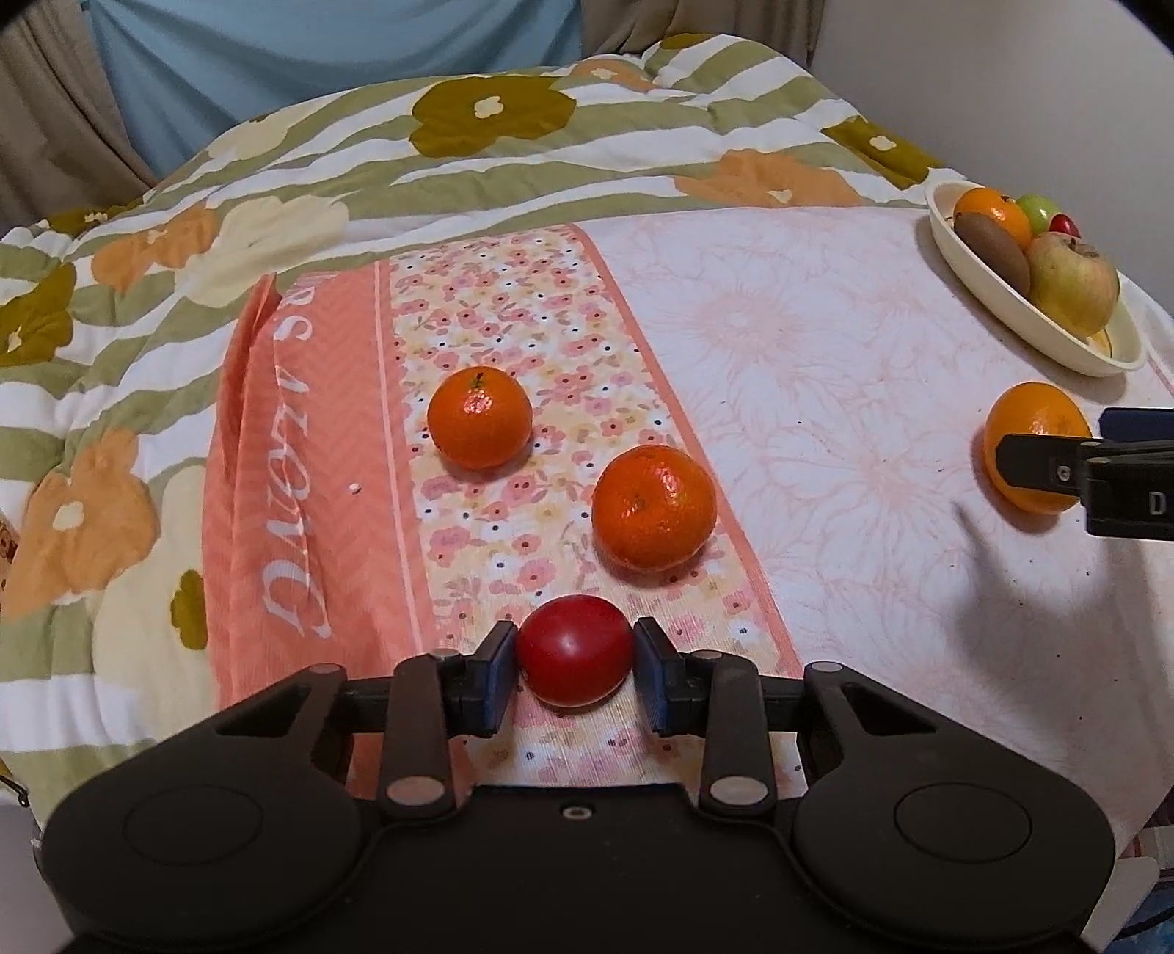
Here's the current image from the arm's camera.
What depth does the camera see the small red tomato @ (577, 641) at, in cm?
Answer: 13.4 centimetres
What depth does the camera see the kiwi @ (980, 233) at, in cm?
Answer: 22.4 centimetres
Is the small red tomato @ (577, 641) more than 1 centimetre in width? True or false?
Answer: true
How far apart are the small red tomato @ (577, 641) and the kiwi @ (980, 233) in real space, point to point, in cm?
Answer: 31.8 centimetres
